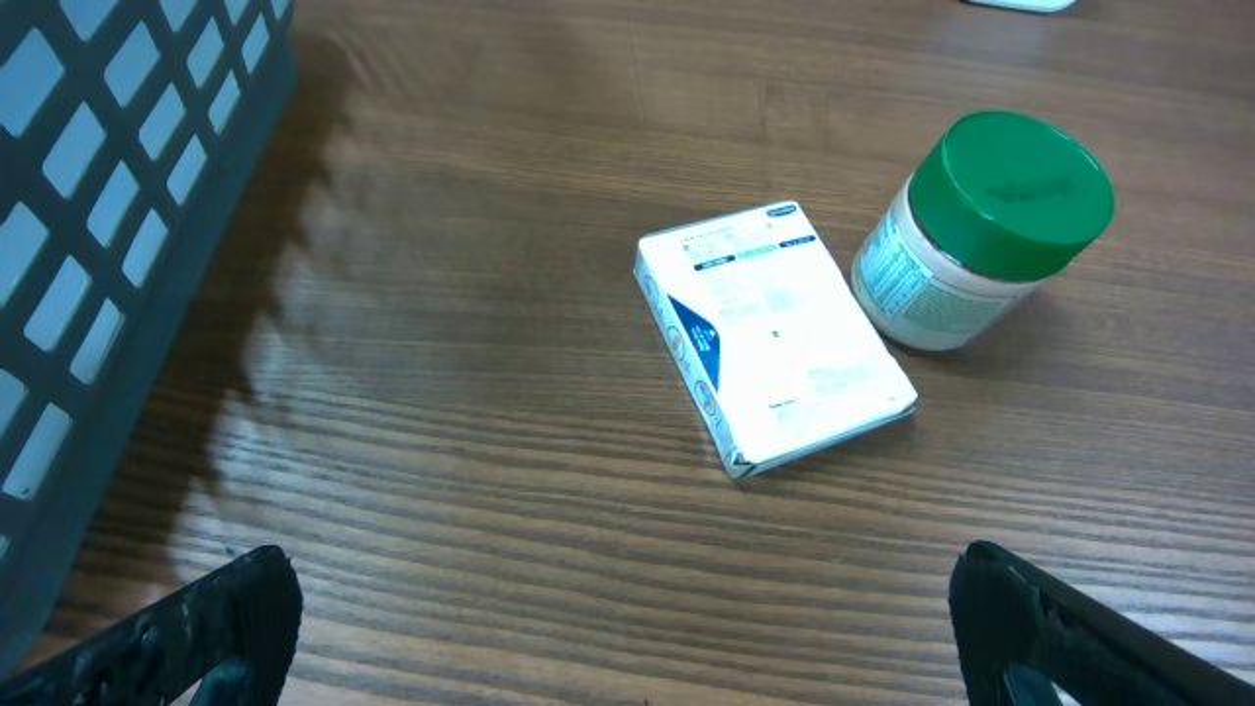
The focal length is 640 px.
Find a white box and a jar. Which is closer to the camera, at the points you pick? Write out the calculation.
White box: pixel (795, 379), depth ~ 25.3 cm
Jar: pixel (1004, 204), depth ~ 22.6 cm
Compare the depths: 22.6 < 25.3
Closer: jar
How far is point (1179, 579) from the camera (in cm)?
25.6
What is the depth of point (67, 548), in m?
0.208
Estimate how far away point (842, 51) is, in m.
0.394
